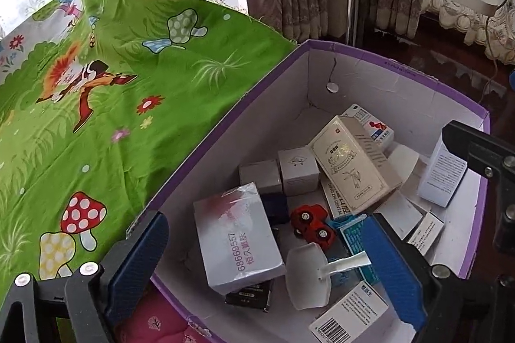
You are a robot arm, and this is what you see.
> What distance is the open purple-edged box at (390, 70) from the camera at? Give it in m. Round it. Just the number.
0.28
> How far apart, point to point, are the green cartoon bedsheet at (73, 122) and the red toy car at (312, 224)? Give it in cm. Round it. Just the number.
33
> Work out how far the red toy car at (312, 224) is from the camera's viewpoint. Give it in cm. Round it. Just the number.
26
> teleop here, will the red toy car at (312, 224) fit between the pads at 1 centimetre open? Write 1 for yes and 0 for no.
0
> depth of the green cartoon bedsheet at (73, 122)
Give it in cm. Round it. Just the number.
30
